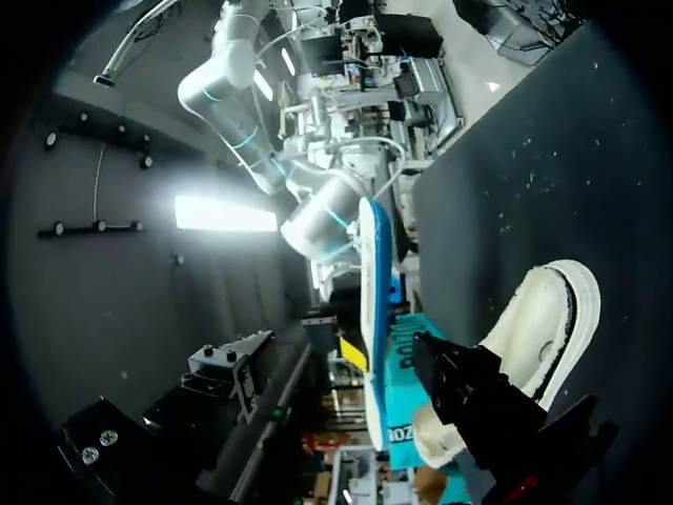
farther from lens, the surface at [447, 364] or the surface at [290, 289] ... the surface at [290, 289]
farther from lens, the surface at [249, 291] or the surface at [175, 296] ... the surface at [249, 291]
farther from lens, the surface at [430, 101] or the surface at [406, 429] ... the surface at [430, 101]
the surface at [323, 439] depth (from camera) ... 7 ft
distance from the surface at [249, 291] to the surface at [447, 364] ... 14 ft
